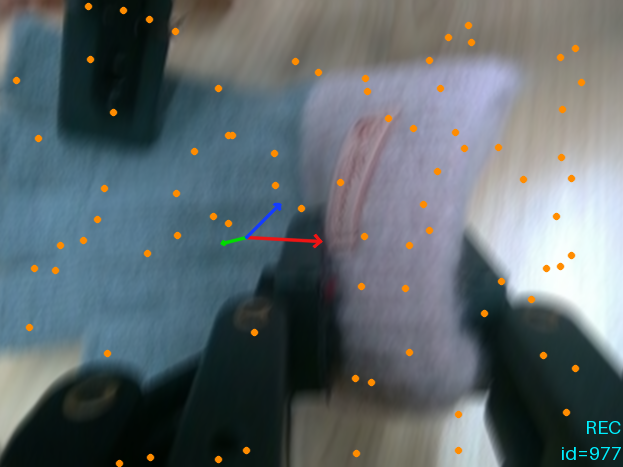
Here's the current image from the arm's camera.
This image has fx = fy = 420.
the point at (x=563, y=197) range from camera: 14.3 centimetres
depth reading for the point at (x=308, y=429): 12.8 centimetres
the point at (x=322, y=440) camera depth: 12.6 centimetres
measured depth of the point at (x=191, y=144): 13.7 centimetres
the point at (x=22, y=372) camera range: 15.2 centimetres
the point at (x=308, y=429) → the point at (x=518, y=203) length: 10.3 centimetres
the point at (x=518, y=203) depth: 14.5 centimetres
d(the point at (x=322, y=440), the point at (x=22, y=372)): 10.9 centimetres
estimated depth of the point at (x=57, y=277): 12.4 centimetres
